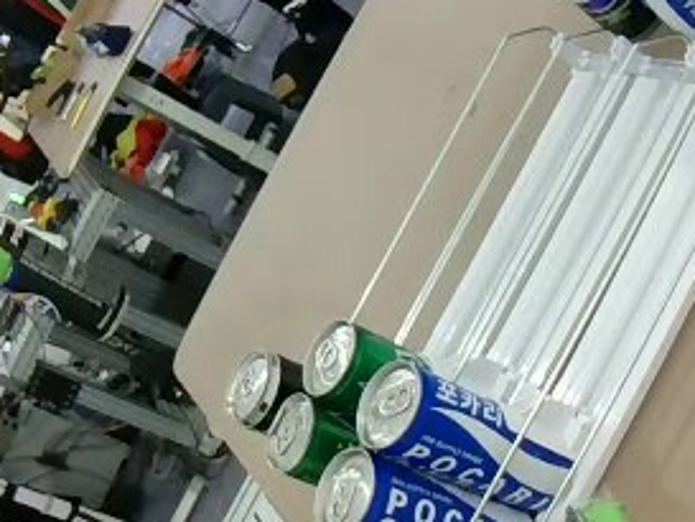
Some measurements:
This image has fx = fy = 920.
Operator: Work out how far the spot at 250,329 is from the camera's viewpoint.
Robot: about 1012 mm
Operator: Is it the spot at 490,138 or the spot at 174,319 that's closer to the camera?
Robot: the spot at 490,138
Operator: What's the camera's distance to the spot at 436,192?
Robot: about 822 mm
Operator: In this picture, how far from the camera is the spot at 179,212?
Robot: about 2974 mm
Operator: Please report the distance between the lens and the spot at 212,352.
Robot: about 1071 mm
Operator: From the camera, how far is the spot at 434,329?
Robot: about 724 mm
